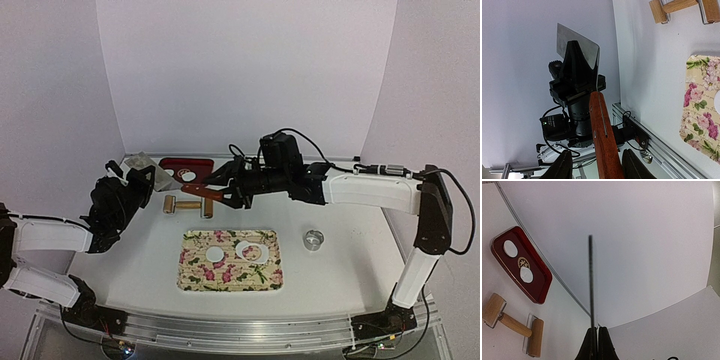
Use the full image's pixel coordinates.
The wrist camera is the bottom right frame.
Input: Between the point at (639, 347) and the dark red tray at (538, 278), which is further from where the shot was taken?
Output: the point at (639, 347)
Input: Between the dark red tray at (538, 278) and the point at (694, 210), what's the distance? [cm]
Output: about 75 cm
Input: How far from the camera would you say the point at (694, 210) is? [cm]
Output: about 44 cm
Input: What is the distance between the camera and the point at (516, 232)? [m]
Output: about 0.36 m
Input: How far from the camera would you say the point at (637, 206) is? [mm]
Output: about 441 mm
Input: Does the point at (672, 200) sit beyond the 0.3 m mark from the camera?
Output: yes
